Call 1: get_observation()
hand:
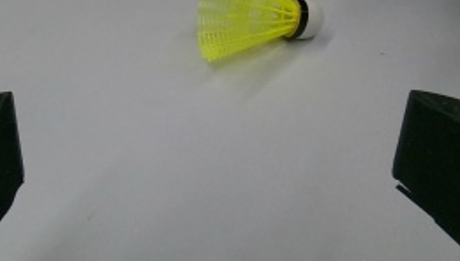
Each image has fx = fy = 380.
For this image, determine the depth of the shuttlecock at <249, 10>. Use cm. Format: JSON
{"result_cm": 24}
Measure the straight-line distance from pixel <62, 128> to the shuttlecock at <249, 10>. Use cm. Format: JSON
{"result_cm": 13}
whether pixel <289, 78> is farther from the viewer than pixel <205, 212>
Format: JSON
{"result": true}
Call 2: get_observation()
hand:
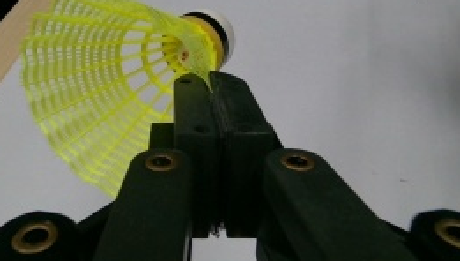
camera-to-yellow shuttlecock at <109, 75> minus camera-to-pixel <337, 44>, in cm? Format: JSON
{"result_cm": -21}
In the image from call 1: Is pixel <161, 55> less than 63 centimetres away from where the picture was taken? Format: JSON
{"result": true}
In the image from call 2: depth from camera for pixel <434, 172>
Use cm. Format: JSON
{"result_cm": 29}
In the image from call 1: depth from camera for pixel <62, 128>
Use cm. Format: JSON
{"result_cm": 21}
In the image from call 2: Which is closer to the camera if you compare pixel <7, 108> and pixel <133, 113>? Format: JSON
{"result": "pixel <133, 113>"}
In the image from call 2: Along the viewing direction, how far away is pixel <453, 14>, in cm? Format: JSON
{"result_cm": 38}
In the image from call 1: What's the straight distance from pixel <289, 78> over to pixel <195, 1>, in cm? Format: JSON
{"result_cm": 12}
